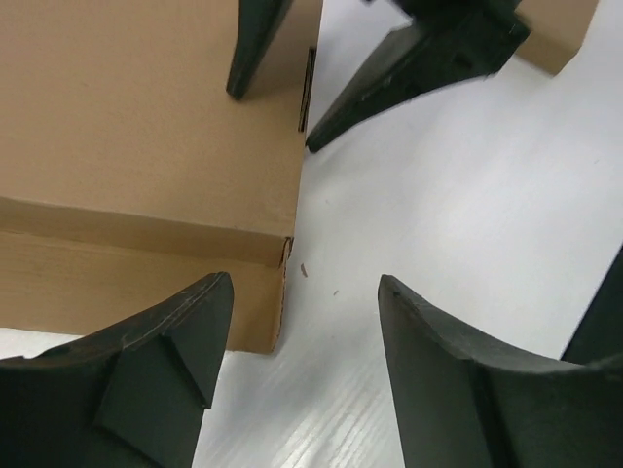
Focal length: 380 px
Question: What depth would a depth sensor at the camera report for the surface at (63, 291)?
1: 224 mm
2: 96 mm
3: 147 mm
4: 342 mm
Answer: 1: 224 mm

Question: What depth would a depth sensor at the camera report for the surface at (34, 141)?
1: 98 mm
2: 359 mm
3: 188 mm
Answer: 3: 188 mm

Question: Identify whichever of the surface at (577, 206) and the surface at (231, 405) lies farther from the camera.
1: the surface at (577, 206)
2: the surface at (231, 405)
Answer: 1: the surface at (577, 206)

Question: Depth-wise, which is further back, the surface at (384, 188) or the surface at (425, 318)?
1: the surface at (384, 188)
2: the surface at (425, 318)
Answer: 1: the surface at (384, 188)

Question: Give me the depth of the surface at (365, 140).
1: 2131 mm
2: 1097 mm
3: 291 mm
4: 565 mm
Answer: 3: 291 mm

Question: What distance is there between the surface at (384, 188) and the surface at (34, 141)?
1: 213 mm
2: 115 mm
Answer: 1: 213 mm

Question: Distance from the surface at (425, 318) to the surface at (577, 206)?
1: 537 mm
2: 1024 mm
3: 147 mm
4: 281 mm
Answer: 4: 281 mm

